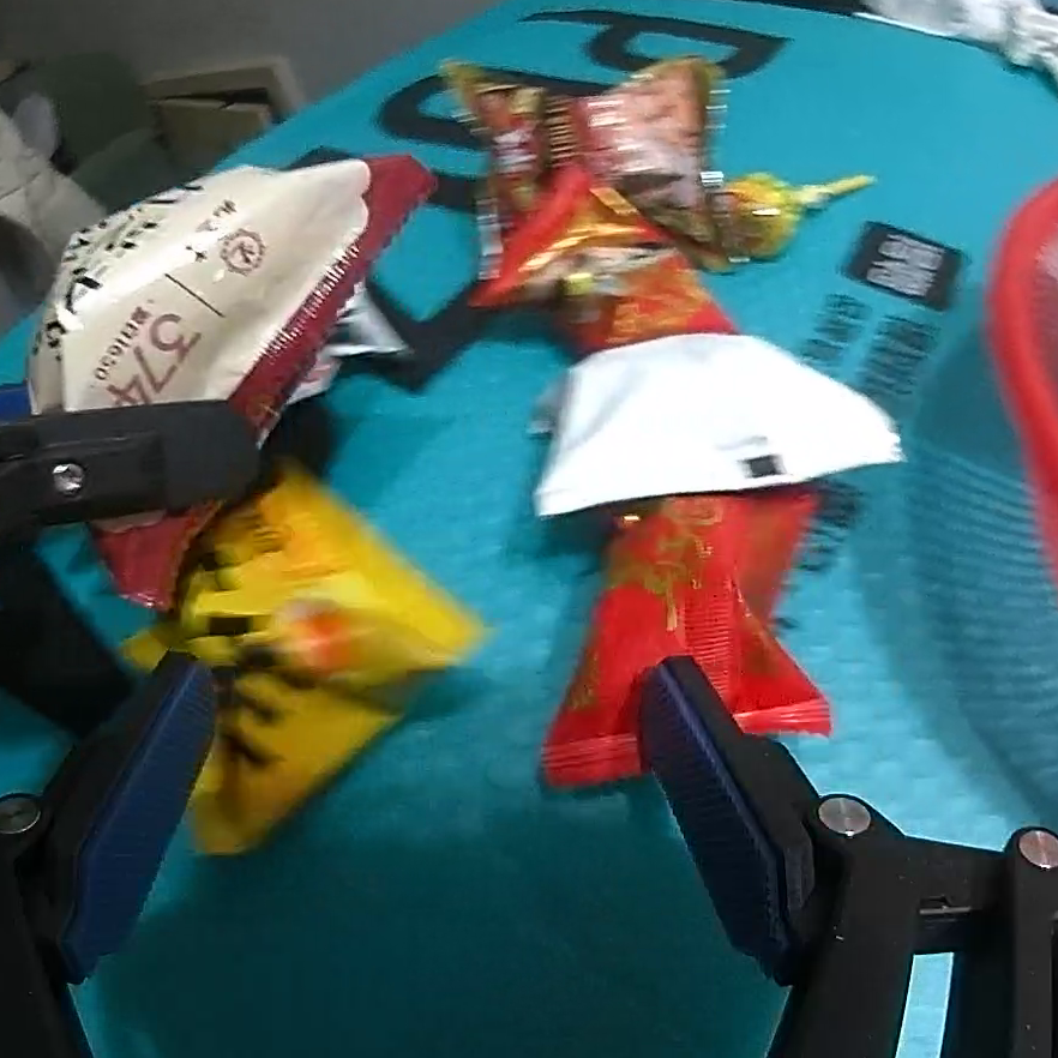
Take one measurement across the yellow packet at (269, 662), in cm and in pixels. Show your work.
Physical size ~ 5.2 cm
Endpoints: (183, 573), (358, 755)
Apparent size = sqrt((358 - 183)**2 + (755 - 573)**2) = 252 px
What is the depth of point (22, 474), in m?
0.099
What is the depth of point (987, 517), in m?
0.142
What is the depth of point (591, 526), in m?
0.176
